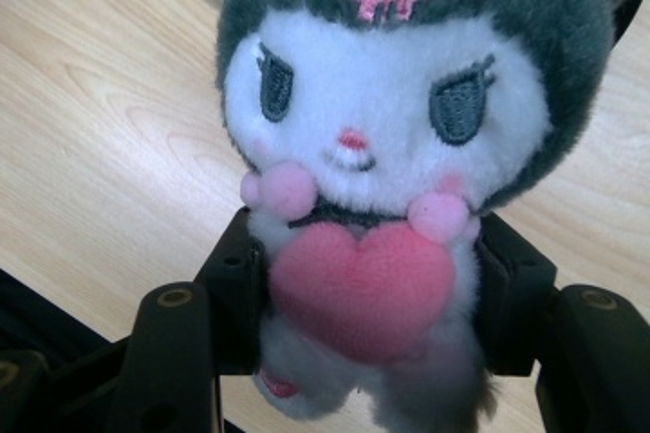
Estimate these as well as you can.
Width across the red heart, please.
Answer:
Somewhere near 3.1 cm.
